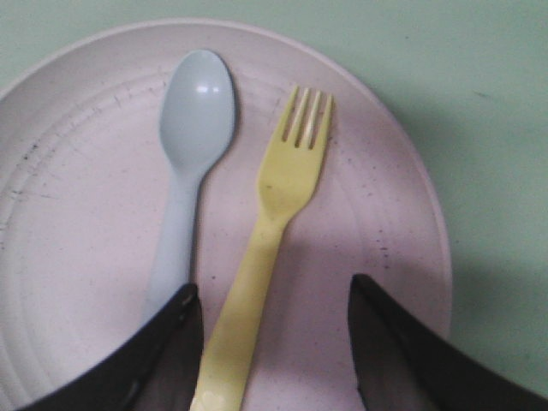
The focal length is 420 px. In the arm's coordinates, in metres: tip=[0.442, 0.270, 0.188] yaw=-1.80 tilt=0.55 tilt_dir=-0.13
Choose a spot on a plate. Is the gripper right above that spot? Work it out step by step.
Plate: at (84, 166)
Where the gripper would land: (290, 299)
Gap right in the picture ~ -0.089 m
Gap up in the picture ~ 0.058 m
Picture right, in the arm's axes = (cos(yaw), sin(yaw)) = (cos(-1.80), sin(-1.80)) = (-0.227, -0.974)
Picture up, in the arm's axes = (-sin(yaw), cos(yaw)) = (0.974, -0.227)
Move = gap right * picture right + gap up * picture up = -0.089 * (-0.227, -0.974) + 0.058 * (0.974, -0.227) = (0.077, 0.074) m
New position = tip + move = (0.442, 0.270) + (0.077, 0.074) = (0.519, 0.344) m
Length of the move = sqrt(0.077**2 + 0.074**2) = 0.107 m
Lined up (within 0.02 m)? 0.107 >= 0.02, so no
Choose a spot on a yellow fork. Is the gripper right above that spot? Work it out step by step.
Yellow fork: at (294, 156)
Where the gripper would land: (290, 299)
Gap right in the picture ~ 0.004 m
Gap up in the picture ~ 0.061 m
Picture right, in the arm's axes = (cos(yaw), sin(yaw)) = (cos(-1.80), sin(-1.80)) = (-0.227, -0.974)
Picture up, in the arm's axes = (-sin(yaw), cos(yaw)) = (0.974, -0.227)
Move = gap right * picture right + gap up * picture up = 0.004 * (-0.227, -0.974) + 0.061 * (0.974, -0.227) = (0.059, -0.018) m
New position = tip + move = (0.442, 0.270) + (0.059, -0.018) = (0.501, 0.252) m
Length of the move = sqrt(0.059**2 + (-0.018)**2) = 0.062 m
Lined up (within 0.02 m)? 0.062 >= 0.02, so no
